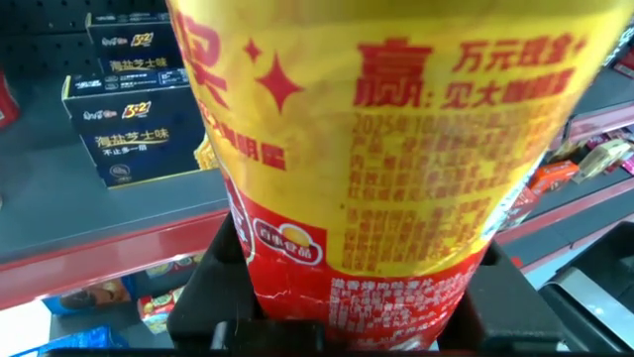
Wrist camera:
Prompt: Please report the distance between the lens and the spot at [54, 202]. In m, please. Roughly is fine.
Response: 0.30 m

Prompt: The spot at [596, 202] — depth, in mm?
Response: 1028 mm

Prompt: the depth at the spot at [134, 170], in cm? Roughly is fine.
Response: 31 cm

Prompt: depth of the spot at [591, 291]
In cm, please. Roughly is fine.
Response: 44 cm

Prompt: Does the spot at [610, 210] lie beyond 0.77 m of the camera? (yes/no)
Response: yes

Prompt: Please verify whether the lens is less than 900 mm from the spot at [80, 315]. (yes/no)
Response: yes

